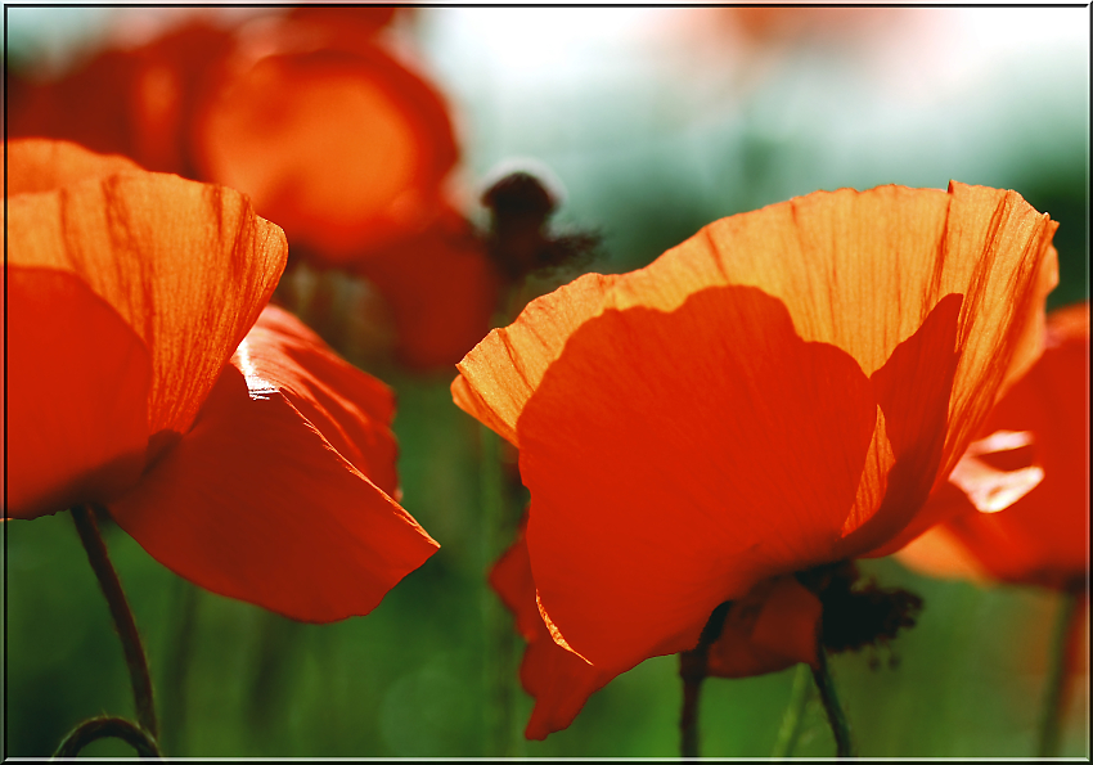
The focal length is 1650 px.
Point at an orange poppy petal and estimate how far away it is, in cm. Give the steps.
Location: (686, 467)
Edges: (549, 616), (799, 338)
Apparent size = √((799 − 549)² + (616 − 338)²) = 374 px
Real size ≈ 4.3 cm
Depth = focal length × real size / apparent size = 1650 × 4.3 / 374 = 19.0 cm
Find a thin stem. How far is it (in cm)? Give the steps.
Location: (118, 616)
Edges: (82, 508), (157, 734)
Apparent size = √((157 − 82)² + (734 − 508)²) = 238 px
Real size ≈ 2.7 cm
Depth = focal length × real size / apparent size = 1650 × 2.7 / 238 = 18.7 cm
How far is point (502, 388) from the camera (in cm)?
19.1
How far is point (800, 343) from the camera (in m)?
0.186
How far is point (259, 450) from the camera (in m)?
0.195
